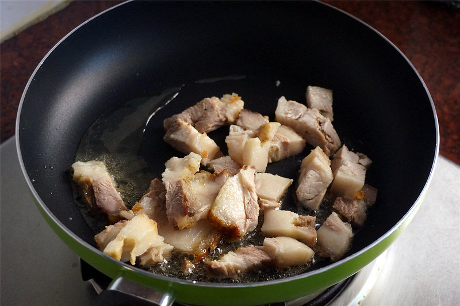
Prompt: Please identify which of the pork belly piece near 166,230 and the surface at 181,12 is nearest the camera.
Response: the pork belly piece near 166,230

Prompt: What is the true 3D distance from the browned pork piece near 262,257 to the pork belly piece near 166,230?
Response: 2.4 in

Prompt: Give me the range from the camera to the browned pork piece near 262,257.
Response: 14.8 in

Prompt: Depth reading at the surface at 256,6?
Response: 19.9 in

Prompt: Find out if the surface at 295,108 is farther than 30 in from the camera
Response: no

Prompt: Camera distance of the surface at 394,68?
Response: 18.2 in

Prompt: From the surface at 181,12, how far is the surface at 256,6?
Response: 2.3 in

